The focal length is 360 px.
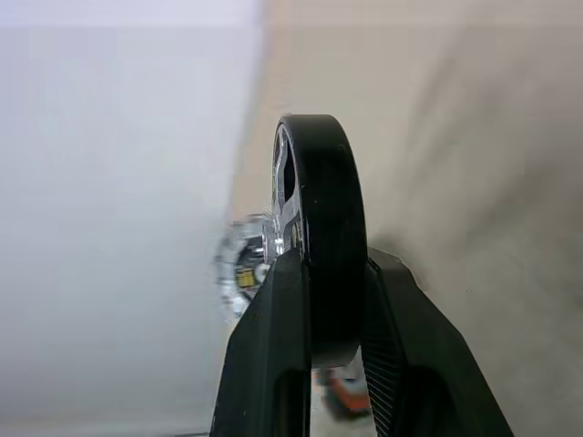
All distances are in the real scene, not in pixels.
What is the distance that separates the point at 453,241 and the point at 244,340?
0.124 meters

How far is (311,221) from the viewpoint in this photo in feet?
0.252

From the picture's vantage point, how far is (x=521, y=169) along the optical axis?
0.129 m

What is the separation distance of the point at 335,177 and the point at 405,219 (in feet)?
0.404

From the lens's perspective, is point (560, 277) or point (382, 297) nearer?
point (382, 297)

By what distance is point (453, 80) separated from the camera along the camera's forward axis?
6.47 inches

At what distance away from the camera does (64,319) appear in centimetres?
84.2

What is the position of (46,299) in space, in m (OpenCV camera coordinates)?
(-0.559, 0.183, 0.819)

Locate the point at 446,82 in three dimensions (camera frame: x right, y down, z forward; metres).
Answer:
(0.075, -0.065, 0.168)

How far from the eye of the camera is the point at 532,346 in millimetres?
121

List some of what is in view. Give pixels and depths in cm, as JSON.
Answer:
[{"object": "rotor", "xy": [319, 228], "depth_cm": 7.7}]

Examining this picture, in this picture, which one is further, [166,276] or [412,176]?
[166,276]

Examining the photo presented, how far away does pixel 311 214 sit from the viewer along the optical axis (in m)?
0.077

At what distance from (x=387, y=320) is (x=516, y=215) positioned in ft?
0.308

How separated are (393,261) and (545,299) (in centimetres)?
7.7

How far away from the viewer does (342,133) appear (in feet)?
0.295

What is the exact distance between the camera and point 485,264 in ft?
0.462

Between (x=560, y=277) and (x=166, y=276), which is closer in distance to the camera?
(x=560, y=277)
